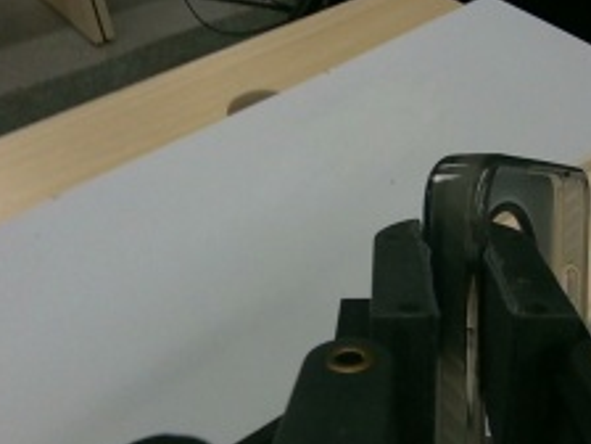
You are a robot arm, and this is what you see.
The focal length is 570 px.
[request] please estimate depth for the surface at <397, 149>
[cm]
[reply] 36.7
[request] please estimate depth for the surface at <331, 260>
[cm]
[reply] 31.0
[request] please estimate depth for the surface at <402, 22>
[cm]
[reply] 51.2
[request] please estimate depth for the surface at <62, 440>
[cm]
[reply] 25.4
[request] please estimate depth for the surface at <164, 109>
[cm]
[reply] 43.5
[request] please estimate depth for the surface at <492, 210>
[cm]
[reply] 12.0
